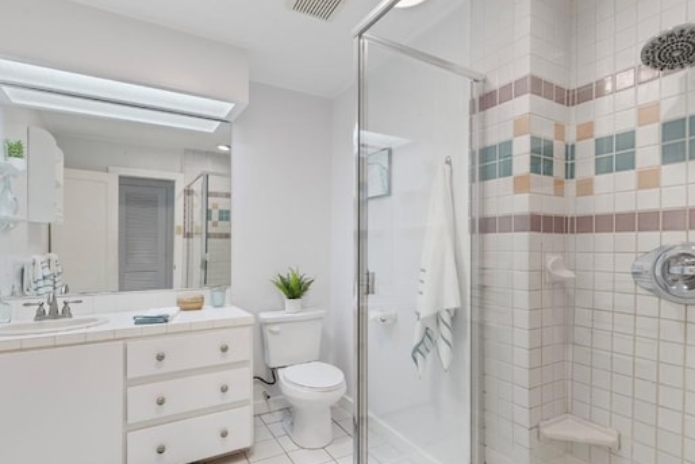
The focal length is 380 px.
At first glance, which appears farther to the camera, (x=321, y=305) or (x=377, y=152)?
(x=321, y=305)

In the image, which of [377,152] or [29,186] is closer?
[377,152]

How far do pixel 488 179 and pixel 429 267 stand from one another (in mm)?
440

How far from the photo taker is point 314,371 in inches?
88.8

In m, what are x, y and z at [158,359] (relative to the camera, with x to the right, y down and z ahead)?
(-0.89, 0.61, 1.85)

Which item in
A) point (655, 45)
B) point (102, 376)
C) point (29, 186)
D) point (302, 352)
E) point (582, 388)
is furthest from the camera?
point (302, 352)

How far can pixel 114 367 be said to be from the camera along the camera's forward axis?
1757 millimetres

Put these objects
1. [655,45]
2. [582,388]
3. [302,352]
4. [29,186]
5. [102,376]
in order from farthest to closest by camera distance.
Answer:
[302,352] > [29,186] > [102,376] > [582,388] > [655,45]

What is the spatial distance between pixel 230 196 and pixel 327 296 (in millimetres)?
993

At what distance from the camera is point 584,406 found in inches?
57.2

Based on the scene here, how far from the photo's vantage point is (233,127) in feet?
8.56

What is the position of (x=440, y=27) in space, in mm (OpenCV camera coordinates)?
(440, -956, 1829)

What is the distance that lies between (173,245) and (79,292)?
529 millimetres

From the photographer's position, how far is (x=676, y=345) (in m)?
1.21

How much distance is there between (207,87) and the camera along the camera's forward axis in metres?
2.18

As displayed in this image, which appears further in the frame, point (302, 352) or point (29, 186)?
point (302, 352)

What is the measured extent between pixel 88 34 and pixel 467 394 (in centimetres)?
239

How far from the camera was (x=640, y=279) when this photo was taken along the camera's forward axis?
132 centimetres

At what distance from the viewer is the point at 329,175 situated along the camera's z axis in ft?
9.64

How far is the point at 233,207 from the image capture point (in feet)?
8.49

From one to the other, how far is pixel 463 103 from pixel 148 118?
1.81 metres

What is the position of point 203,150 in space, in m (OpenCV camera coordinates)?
(-0.91, -0.51, 2.52)

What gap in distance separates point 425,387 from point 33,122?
92.7 inches
